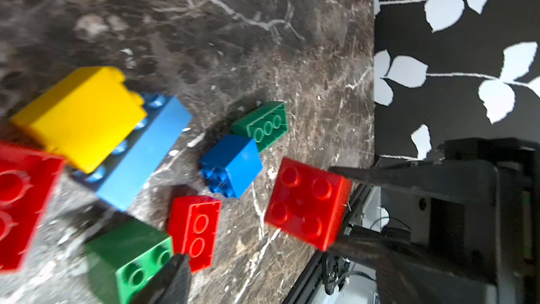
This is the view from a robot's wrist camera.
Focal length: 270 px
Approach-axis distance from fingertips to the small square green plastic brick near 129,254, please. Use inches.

1.5 inches or so.

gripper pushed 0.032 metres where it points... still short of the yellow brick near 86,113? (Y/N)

Y

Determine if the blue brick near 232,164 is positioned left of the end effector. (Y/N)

Y

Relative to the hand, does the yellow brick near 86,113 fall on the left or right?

Left!

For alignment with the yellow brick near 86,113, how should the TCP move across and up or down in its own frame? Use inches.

To line the gripper up with the yellow brick near 86,113 in its own frame, it should move 3.6 inches to the left and 1.2 inches up.

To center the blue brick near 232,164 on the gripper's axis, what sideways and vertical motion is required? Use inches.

The in-plane displacement from the gripper axis to the blue brick near 232,164 amounts to 1.5 inches to the left and 1.7 inches down.

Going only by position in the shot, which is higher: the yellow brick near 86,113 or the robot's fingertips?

In the shot, the yellow brick near 86,113 appears higher than the robot's fingertips.

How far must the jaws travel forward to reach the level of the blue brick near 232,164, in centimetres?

Roughly 10.9 centimetres.

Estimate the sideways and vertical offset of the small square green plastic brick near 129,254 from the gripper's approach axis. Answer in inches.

Move 3.3 inches to the left and 1.8 inches down.

